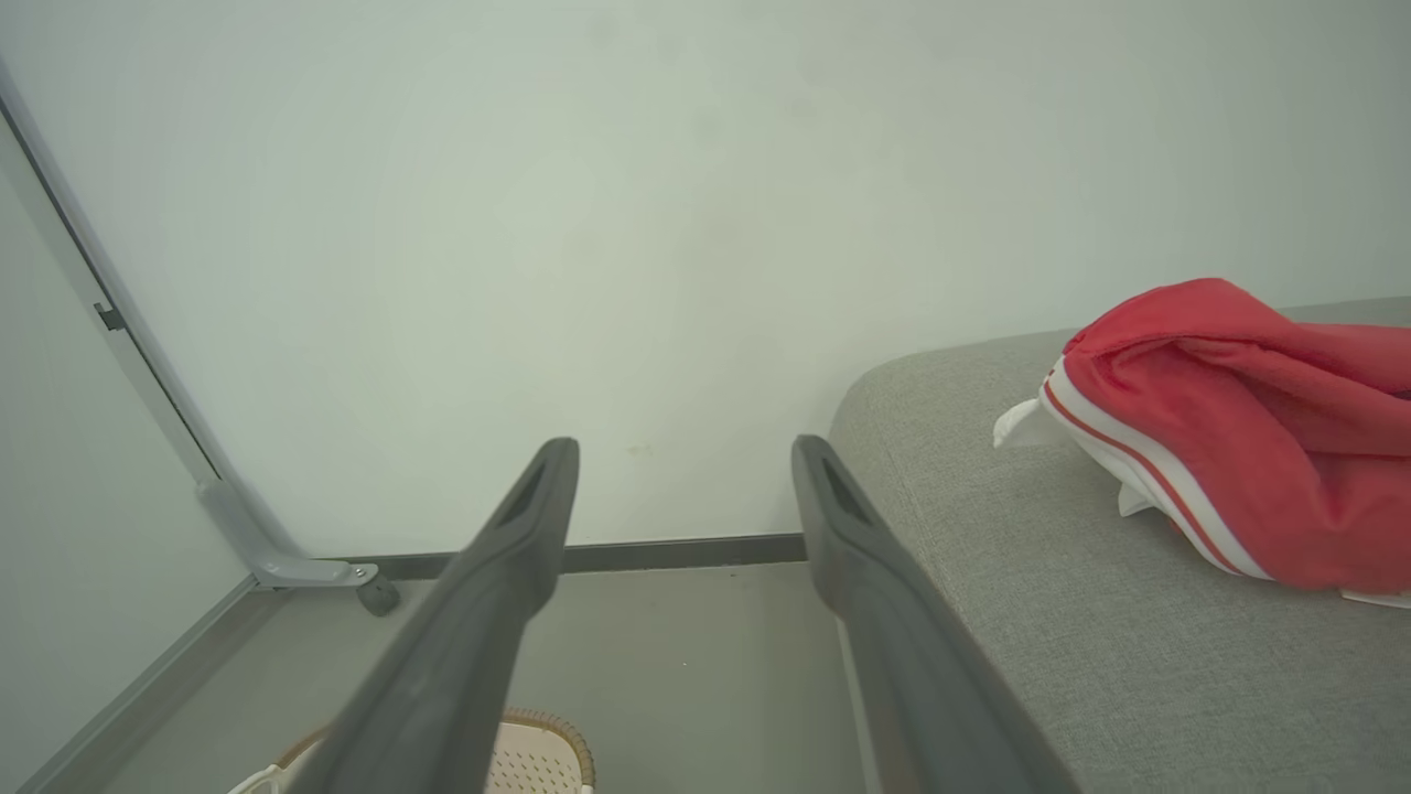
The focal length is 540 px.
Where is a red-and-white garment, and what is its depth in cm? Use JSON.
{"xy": [1237, 406], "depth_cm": 20.0}
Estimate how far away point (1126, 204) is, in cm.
50.6
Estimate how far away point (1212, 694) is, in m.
0.20
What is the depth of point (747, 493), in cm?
72.4
